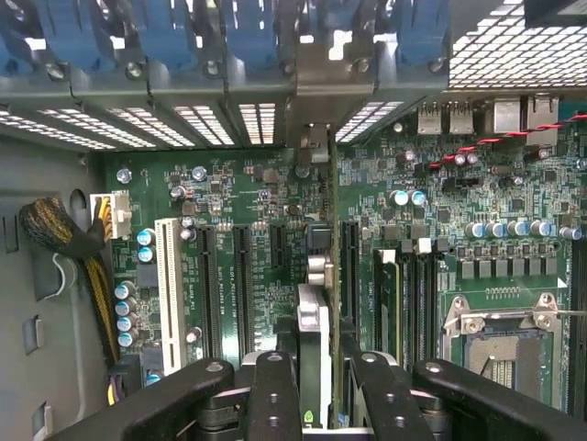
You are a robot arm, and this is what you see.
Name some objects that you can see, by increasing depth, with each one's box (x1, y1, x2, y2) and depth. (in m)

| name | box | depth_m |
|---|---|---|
| black yellow cable bundle | [19, 197, 119, 367] | 0.137 |
| white power connector | [90, 192, 132, 239] | 0.191 |
| white PCI slot | [155, 219, 187, 376] | 0.195 |
| blue silver capacitor | [137, 229, 155, 247] | 0.201 |
| blue silver capacitor | [138, 246, 155, 263] | 0.201 |
| blue silver capacitor | [114, 280, 136, 300] | 0.203 |
| blue silver capacitor | [115, 297, 137, 316] | 0.203 |
| blue silver capacitor | [116, 312, 138, 332] | 0.204 |
| blue silver capacitor | [117, 328, 138, 347] | 0.205 |
| black PCIe slot | [270, 224, 287, 269] | 0.206 |
| black PCIe slot | [196, 226, 223, 358] | 0.206 |
| black PCIe slot | [233, 226, 255, 361] | 0.207 |
| blue silver capacitor | [408, 190, 426, 207] | 0.209 |
| black PCIe slot | [340, 221, 360, 344] | 0.209 |
| blue silver capacitor | [486, 222, 505, 238] | 0.211 |
| blue silver capacitor | [530, 220, 551, 237] | 0.211 |
| blue silver capacitor | [465, 222, 485, 239] | 0.211 |
| blue silver capacitor | [507, 221, 528, 236] | 0.212 |
| green motherboard | [106, 125, 587, 410] | 0.218 |

